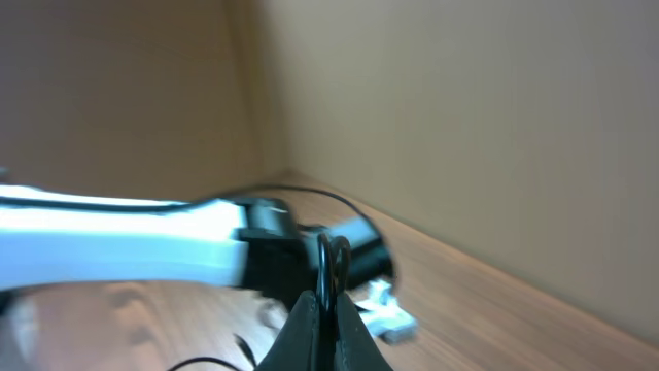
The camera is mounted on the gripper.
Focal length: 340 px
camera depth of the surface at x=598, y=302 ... 609 millimeters
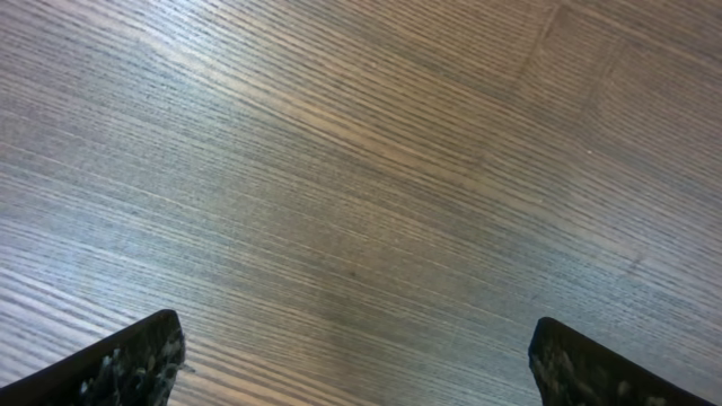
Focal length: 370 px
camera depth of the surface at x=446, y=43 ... 168 millimeters
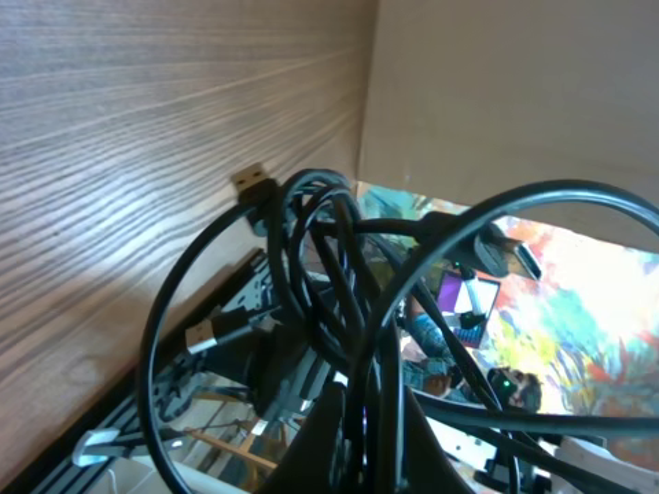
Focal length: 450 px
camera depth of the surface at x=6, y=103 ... 260 millimeters
